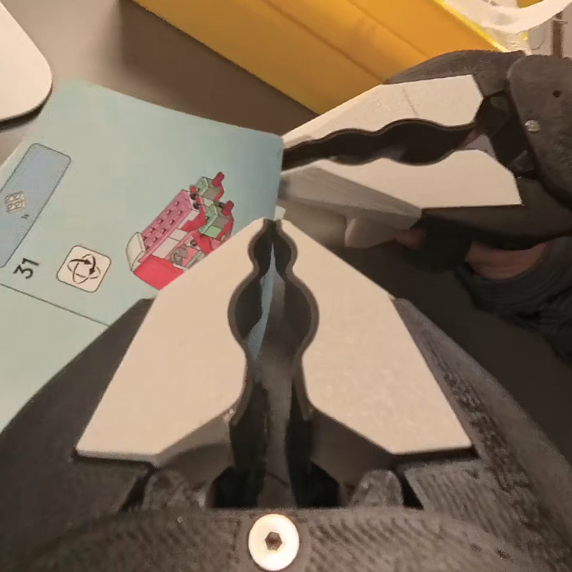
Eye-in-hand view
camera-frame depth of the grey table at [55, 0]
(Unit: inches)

8.3

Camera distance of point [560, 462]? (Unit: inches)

2.6

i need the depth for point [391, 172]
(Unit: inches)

6.0

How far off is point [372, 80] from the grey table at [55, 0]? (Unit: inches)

7.1

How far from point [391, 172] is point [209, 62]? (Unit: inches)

6.3

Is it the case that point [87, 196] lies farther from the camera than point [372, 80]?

no

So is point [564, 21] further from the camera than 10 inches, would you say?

yes

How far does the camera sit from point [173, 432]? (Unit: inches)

2.7

